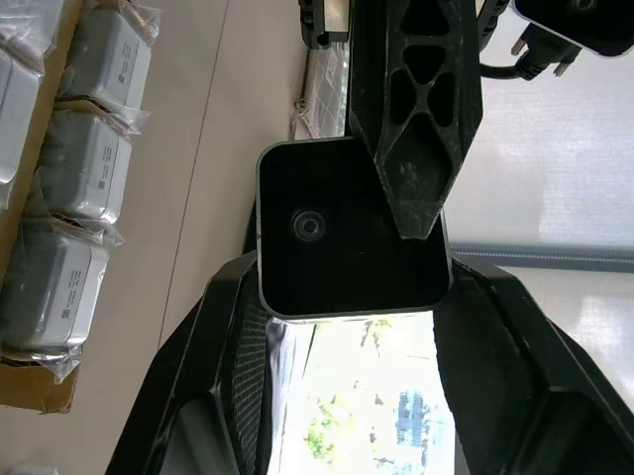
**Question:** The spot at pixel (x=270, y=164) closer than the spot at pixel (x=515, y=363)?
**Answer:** no

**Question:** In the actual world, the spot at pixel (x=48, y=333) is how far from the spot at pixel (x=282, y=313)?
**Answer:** About 4.1 inches, straight-line.

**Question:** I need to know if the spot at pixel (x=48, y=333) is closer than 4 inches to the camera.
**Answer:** no

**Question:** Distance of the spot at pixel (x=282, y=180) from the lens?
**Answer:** Its depth is about 3.7 inches.

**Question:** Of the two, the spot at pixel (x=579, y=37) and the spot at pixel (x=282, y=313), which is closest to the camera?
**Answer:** The spot at pixel (x=282, y=313) is in front.

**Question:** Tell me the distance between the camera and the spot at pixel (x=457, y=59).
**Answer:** That's 2.8 inches.

